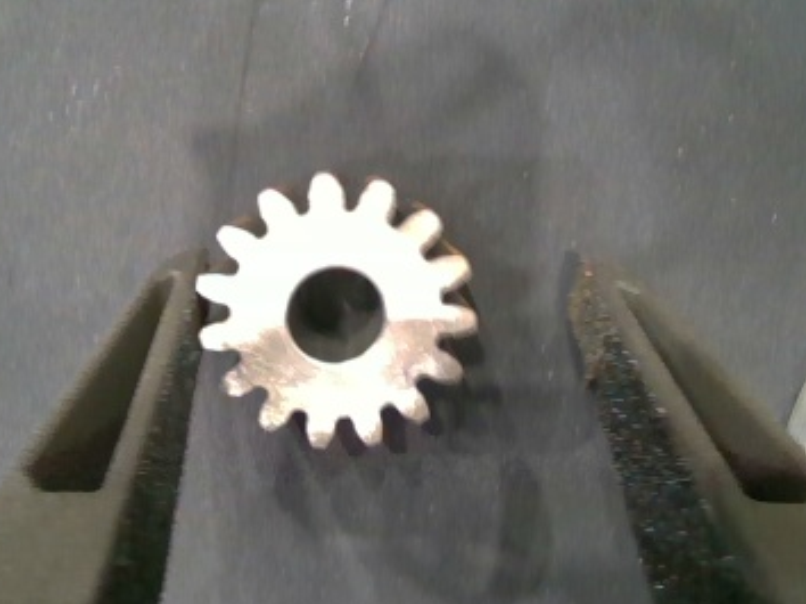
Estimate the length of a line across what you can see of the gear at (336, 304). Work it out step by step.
Physical size ≈ 3.8 cm
Edge pixels: (326, 173), (346, 418)
Apparent size = √((346 - 326)² + (418 - 173)²) = 246 px
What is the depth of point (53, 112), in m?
0.133
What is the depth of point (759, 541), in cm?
7.4
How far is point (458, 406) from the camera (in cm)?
14.1
